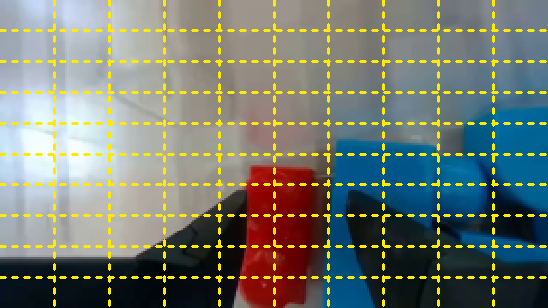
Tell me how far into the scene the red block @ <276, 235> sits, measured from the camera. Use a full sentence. The red block @ <276, 235> has a depth from the camera of 0.125 m.
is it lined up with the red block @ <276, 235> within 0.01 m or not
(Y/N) N
